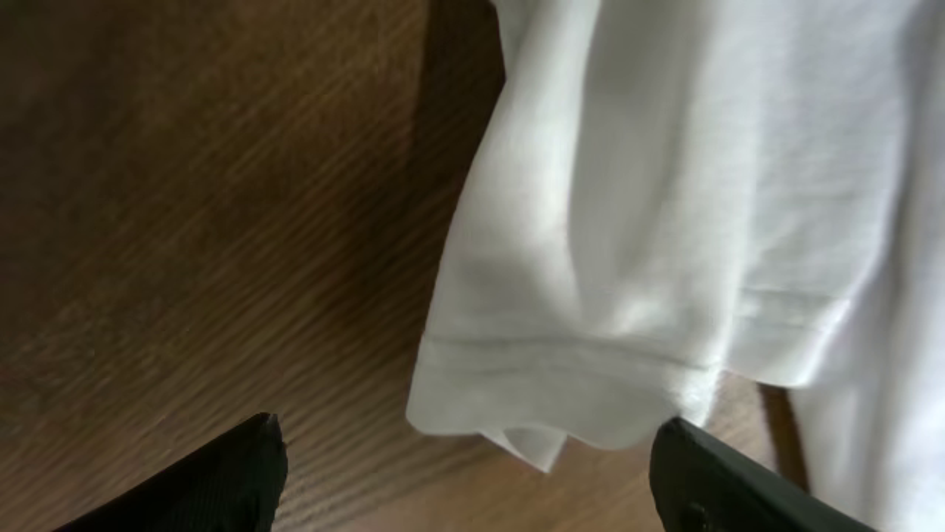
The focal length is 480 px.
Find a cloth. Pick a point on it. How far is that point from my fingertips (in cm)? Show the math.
Where the fingertips would meet: pixel (467, 440), depth ≈ 9.5 cm
Cloth: pixel (674, 228), depth ≈ 8.0 cm
Ahead = object depth - fingertip depth = 8.0 - 9.5 = -1.5 cm
Right of the fingertips ≈ 3.5 cm
Down from the fingertips ≈ -4.1 cm
Total distance = √(ahead² + right² + down²) = √((-1.5)² + 3.5² + (-4.1)²) = 5.6 cm
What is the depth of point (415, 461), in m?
0.119
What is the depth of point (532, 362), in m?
0.094
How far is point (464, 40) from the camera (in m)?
0.099
